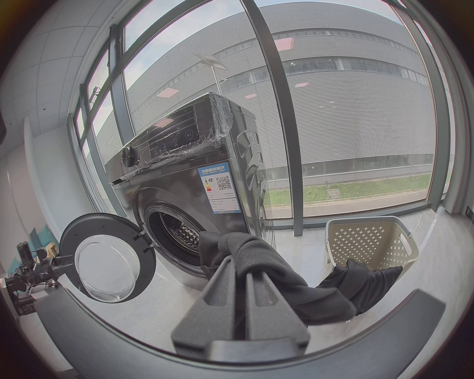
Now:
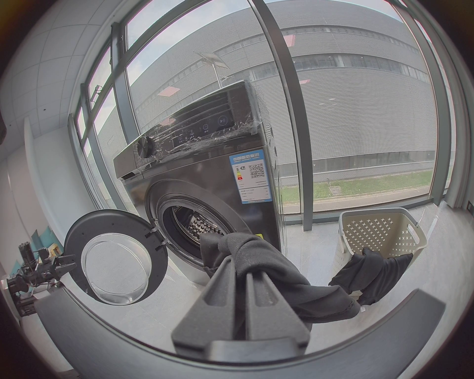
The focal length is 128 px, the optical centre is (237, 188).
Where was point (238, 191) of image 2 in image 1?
[209, 201]
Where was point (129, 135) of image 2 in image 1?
[125, 138]
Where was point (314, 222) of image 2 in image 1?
[305, 227]
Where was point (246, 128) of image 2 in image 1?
[209, 142]
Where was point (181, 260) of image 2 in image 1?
[168, 262]
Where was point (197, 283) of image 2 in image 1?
[184, 284]
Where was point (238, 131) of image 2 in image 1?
[203, 145]
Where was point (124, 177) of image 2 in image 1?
[113, 182]
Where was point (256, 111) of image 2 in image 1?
[220, 124]
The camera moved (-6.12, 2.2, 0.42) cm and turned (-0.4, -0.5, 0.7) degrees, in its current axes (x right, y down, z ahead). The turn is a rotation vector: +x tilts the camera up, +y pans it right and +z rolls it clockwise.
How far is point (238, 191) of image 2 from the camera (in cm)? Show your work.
Match in image 1: (209, 201)
Lens distortion: small
Without the rotation = (209, 201) rotated by (0.4, 0.5, -0.7) degrees = (210, 200)
Shift in x = 210 − 238 = -28 px
Pixels from centre = 210 − 237 = -27 px
Depth = (focal length × move right − pixels from centre × move ahead) / shift = (128 × (-6.12) − (-27) × 0.42) / (-28) = (-783.36 − (-11.34)) / (-28) = -772.02 / (-28) = 27.6 cm
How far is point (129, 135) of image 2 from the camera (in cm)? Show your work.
Match in image 1: (125, 138)
Lens distortion: too large to triangulate
Depth by eye ≈ 102.0 cm
